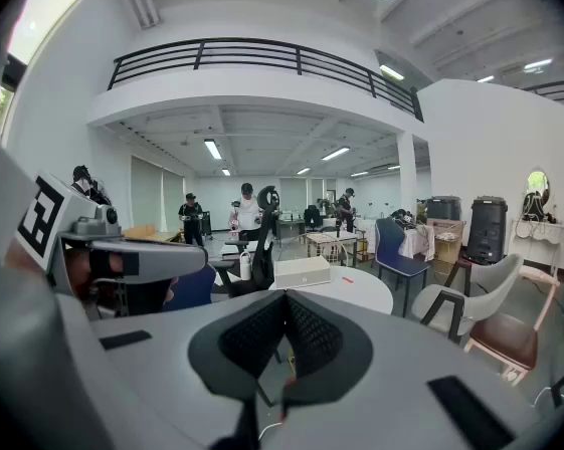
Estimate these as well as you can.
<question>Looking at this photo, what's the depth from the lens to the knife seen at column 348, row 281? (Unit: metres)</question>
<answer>0.629 m</answer>
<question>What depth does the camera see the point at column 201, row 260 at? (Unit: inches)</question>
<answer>5.3 in</answer>
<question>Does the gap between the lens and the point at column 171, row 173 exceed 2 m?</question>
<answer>yes</answer>
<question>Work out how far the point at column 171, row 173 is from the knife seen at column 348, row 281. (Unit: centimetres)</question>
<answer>594.0 cm</answer>
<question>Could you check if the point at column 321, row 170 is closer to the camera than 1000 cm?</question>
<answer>yes</answer>
